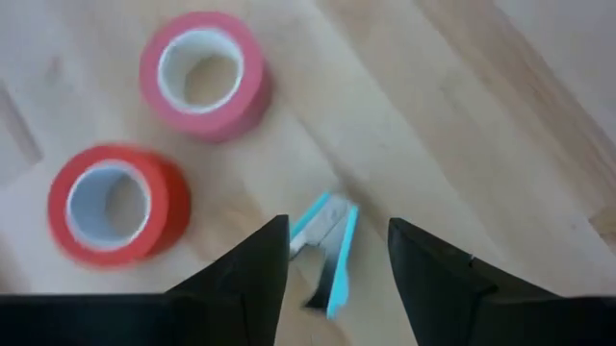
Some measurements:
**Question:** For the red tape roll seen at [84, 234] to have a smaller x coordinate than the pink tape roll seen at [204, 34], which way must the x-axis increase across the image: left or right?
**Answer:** right

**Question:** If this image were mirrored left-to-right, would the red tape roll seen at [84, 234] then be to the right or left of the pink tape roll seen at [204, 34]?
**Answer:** right

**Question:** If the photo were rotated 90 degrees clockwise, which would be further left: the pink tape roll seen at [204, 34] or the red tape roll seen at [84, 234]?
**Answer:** the red tape roll

